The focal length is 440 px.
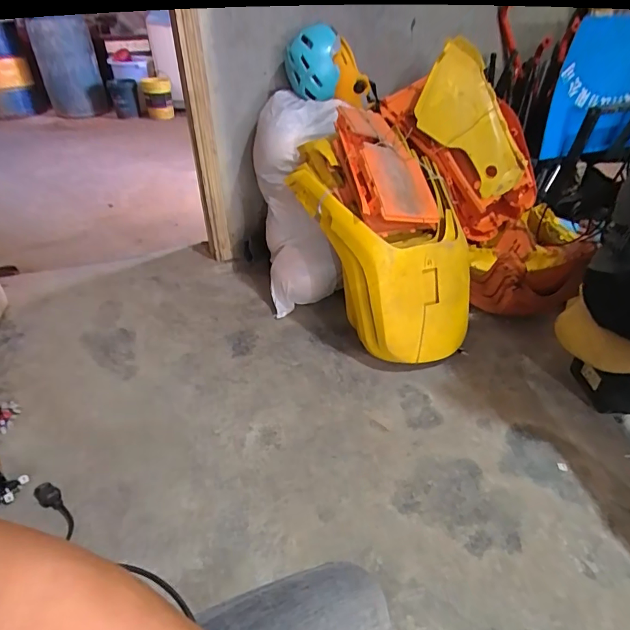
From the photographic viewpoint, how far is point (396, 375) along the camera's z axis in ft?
4.431

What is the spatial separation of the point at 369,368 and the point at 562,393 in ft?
1.823

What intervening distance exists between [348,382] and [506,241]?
0.830 m

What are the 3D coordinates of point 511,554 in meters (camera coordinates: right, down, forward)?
(0.401, 0.488, 0.891)

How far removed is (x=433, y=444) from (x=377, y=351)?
35.4 cm

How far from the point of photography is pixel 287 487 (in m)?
1.017

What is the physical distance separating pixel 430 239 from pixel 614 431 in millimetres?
748

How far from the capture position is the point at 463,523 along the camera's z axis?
0.944m

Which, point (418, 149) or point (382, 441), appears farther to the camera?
point (418, 149)

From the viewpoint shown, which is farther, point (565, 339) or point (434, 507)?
point (565, 339)

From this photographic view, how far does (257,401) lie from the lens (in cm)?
125.5

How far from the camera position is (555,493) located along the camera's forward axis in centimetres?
100.0

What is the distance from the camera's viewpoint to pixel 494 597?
2.710 ft

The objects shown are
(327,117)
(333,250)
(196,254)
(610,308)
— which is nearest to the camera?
(610,308)

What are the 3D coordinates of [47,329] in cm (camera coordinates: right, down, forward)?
(-99.6, 5.5, 163.4)

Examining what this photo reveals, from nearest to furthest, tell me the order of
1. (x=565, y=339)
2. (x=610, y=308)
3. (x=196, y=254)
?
1. (x=610, y=308)
2. (x=565, y=339)
3. (x=196, y=254)

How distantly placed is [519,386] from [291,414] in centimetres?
67.1

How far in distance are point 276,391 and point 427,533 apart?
0.568 meters

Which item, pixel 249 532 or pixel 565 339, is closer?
pixel 249 532

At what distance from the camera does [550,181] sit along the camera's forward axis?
6.728 ft

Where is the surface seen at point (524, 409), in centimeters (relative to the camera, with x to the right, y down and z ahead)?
(57.6, 25.9, 120.7)

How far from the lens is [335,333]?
1.585m

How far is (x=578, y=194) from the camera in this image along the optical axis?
2079 mm
